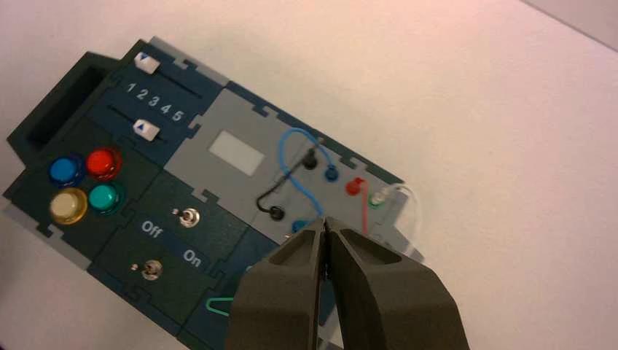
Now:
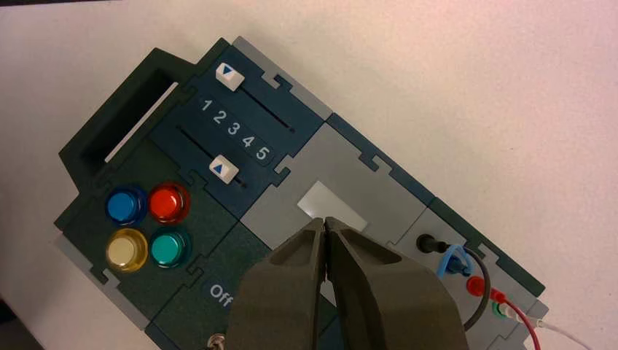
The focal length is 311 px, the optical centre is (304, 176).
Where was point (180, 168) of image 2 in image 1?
[112, 136]
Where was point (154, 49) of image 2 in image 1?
[87, 52]
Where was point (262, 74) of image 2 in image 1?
[174, 60]
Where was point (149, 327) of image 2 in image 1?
[90, 267]
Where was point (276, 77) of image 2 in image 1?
[185, 61]
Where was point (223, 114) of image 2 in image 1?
[145, 92]
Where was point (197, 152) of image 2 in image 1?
[125, 122]
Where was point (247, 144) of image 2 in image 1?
[165, 111]
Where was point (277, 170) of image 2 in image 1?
[190, 126]
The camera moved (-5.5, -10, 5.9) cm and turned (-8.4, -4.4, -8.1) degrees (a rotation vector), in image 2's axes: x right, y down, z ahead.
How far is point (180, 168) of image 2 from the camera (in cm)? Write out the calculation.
Same point in image 1: (112, 136)
Lens distortion: small
Without the rotation = (112, 136) rotated by (8.4, 4.4, 8.1) degrees = (148, 66)
Disparity in y = 66 − 168 = -102 px
Pixels from centre = 66 − 176 = -110 px
Depth = (focal length × move down − pixels from centre × move ahead) / disparity = (311 × (-10) − (-110) × 5.9) / (-102) = (-3110 − (-649)) / (-102) = -2461 / (-102) = 24.1 cm
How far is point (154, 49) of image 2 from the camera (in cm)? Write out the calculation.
Same point in image 1: (87, 52)
Lens distortion: small
Without the rotation = (87, 52) rotated by (8.4, 4.4, 8.1) degrees = (129, -26)
Disparity in y = -26 − 49 = -75 px
Pixels from centre = -26 − 176 = -202 px
Depth = (focal length × move down − pixels from centre × move ahead) / disparity = (311 × (-10) − (-202) × 5.9) / (-75) = (-3110 − (-1191.8)) / (-75) = -1918.2 / (-75) = 25.6 cm
